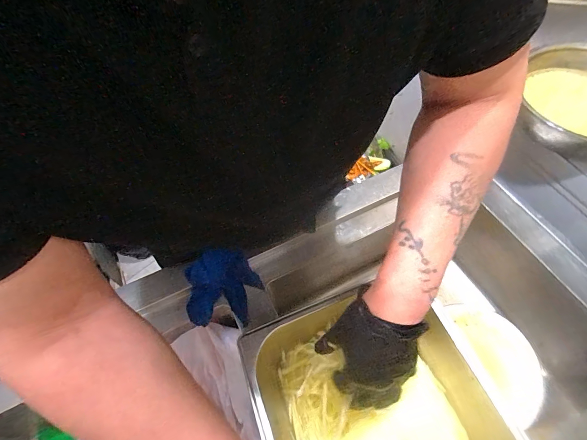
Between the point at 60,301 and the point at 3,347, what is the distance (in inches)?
1.66

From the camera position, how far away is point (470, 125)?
29.9 cm

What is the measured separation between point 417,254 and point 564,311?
50.4 cm

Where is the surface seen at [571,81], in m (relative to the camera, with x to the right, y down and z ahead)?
(0.628, -0.312, 0.710)

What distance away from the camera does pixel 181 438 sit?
26.0cm

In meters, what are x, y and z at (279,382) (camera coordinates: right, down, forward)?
(-0.021, 0.243, 0.469)

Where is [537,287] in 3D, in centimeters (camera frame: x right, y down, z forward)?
(48.5, 13.5, 62.6)

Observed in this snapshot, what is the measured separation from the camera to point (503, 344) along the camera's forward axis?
591mm

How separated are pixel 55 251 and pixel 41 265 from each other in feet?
0.038

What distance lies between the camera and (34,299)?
215 millimetres

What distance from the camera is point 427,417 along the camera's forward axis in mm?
430

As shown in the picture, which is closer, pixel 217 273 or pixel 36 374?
pixel 36 374

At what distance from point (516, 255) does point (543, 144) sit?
23.6 centimetres

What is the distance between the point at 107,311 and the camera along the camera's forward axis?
0.845 feet

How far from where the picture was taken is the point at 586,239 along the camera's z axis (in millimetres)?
658

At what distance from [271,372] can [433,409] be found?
0.757ft

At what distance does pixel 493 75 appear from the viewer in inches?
11.59

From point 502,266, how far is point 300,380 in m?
0.509

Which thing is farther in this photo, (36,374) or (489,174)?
(489,174)

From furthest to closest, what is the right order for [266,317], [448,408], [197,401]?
[266,317], [448,408], [197,401]

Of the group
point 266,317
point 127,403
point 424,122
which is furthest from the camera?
point 266,317

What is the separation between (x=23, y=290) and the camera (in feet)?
0.678

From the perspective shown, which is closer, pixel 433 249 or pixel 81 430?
pixel 81 430
